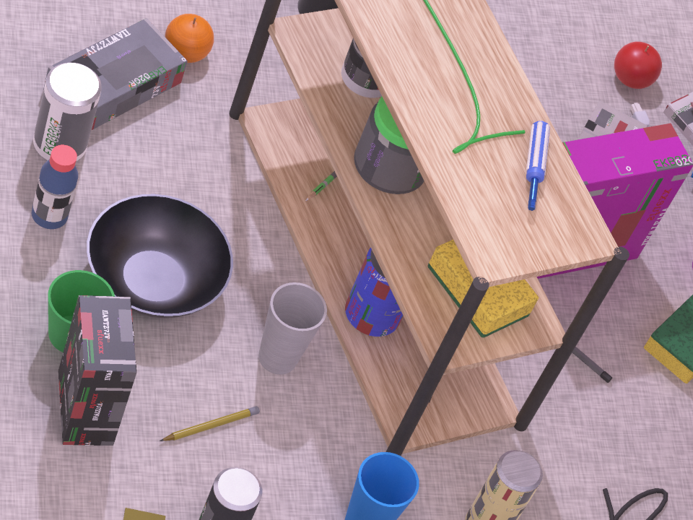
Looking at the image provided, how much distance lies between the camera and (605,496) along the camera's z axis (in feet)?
8.857

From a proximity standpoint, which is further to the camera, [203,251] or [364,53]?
[203,251]

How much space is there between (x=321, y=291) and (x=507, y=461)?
0.358 m

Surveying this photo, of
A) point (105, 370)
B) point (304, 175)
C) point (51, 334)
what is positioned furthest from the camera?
point (304, 175)

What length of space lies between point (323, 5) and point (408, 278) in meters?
0.541

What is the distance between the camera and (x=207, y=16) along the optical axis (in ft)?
9.792

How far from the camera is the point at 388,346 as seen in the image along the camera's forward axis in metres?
2.739

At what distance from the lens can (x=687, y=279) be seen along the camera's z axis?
2.928 metres

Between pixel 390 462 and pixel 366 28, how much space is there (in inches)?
19.01

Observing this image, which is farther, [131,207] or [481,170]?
[131,207]

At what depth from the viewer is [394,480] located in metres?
2.565

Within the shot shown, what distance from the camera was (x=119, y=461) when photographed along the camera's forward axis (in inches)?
101.20

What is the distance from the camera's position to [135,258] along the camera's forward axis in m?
2.730

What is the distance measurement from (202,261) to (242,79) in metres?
0.251

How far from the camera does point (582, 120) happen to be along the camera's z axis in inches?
119.74

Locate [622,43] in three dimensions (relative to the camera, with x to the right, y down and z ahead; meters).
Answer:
(0.378, -0.296, 3.141)

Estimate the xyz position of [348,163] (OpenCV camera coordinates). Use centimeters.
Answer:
(0.2, -11.2, 265.8)
